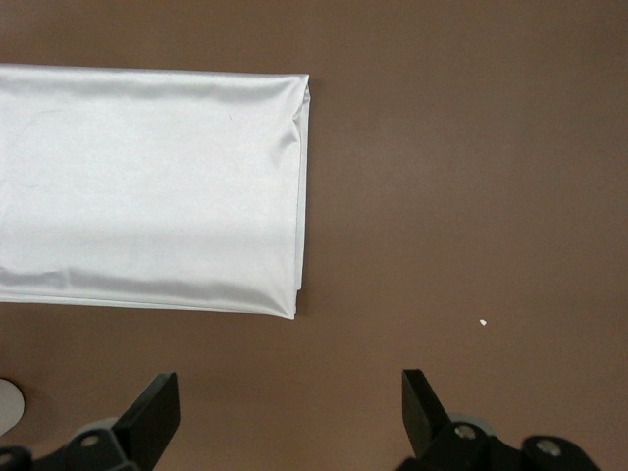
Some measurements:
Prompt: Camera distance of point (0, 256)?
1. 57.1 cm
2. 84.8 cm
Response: 1

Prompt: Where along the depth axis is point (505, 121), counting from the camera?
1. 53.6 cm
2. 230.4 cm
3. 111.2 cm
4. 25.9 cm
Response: 1

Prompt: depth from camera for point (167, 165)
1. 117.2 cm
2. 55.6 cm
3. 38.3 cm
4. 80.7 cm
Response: 2

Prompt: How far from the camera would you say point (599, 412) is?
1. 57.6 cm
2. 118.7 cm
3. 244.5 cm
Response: 1

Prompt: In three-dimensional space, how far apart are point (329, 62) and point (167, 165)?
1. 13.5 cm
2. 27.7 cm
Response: 2

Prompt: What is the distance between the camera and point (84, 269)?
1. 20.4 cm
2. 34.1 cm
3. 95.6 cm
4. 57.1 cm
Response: 4

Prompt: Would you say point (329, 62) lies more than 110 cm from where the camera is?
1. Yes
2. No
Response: 2

